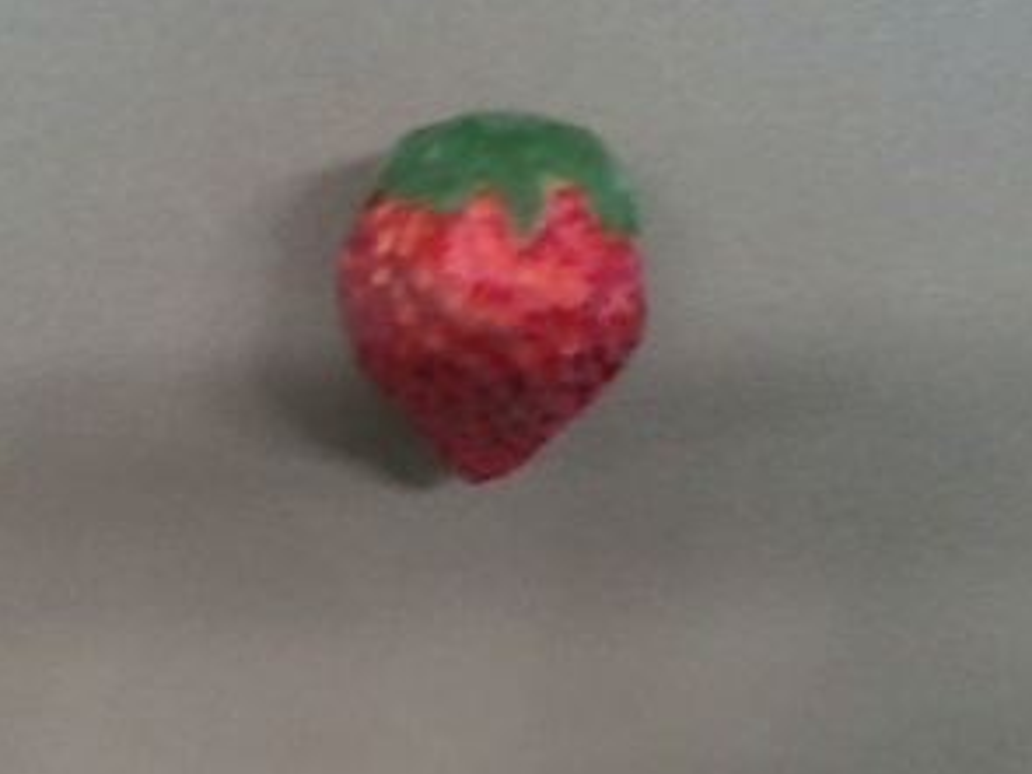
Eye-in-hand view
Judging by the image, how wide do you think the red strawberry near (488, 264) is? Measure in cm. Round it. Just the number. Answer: 3
